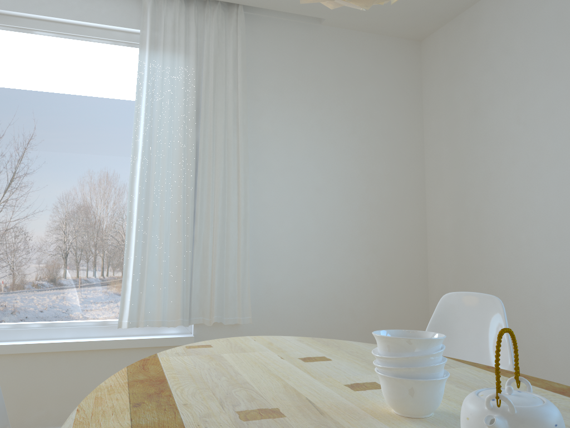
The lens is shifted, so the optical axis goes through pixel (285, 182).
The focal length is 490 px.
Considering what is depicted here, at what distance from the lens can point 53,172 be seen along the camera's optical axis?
2988 millimetres

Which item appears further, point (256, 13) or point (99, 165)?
point (256, 13)

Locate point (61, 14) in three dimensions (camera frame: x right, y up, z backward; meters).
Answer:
(-1.38, 1.03, -3.03)

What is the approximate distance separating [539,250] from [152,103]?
2.43 meters

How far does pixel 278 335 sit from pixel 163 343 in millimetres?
732

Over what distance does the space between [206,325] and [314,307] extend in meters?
0.73

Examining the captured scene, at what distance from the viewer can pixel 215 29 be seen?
326 cm

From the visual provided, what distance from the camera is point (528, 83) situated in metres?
2.81

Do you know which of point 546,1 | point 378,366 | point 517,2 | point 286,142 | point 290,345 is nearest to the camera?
point 378,366

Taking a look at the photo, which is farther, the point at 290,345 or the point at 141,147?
the point at 141,147

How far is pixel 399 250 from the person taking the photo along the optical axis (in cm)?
357

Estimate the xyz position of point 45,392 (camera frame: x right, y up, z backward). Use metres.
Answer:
(-1.33, -1.17, -2.74)

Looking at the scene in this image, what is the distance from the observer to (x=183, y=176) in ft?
9.94

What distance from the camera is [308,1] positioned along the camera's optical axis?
1.18 m

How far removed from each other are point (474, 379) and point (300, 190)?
7.15 feet

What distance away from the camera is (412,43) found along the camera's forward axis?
3.84 m

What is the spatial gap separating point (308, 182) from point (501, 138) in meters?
1.26

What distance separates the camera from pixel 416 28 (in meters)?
3.65

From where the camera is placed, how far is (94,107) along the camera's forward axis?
10.2 ft

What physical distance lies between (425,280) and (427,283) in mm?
31

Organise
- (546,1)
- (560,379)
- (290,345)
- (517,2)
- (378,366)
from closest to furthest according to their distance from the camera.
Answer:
(378,366)
(290,345)
(560,379)
(546,1)
(517,2)

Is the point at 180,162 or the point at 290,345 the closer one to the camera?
the point at 290,345

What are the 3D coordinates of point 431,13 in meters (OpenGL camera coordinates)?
(1.01, 1.17, -3.41)
